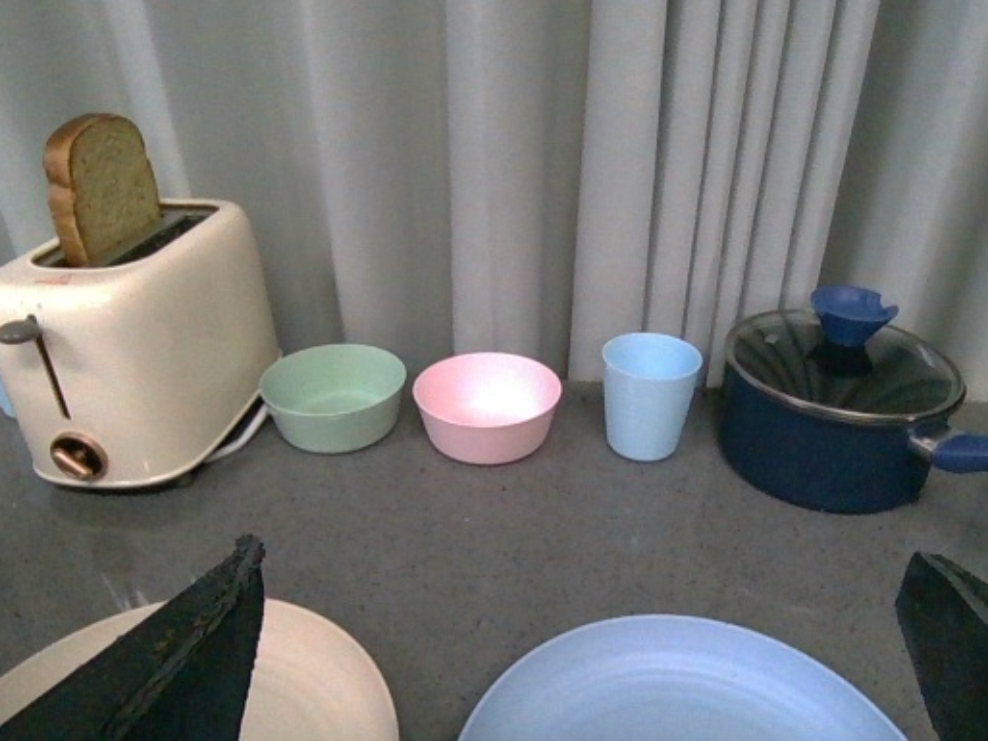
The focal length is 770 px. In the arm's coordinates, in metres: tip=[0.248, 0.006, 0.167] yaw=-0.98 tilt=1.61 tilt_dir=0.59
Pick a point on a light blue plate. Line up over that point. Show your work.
Light blue plate: at (655, 734)
Going straight down, the gripper lands: below the picture
Gap right in the picture ≈ 0.057 m
Gap up in the picture ≈ 0.185 m
Picture right, in the arm's axes = (cos(yaw), sin(yaw)) = (cos(-0.98), sin(-0.98)) = (0.557, -0.830)
Picture up, in the arm's axes = (-sin(yaw), cos(yaw)) = (0.830, 0.557)
Move = gap right × picture right + gap up × picture up = 0.057 × (0.557, -0.830) + 0.185 × (0.830, 0.557) = (0.185, 0.056) m
New position = tip + move = (0.248, 0.006) + (0.185, 0.056) = (0.433, 0.062) m
Length of the move = √(0.185² + 0.056²) = 0.193 m
Lined up already (within 0.02 m)? 0.193 ≥ 0.02, so no
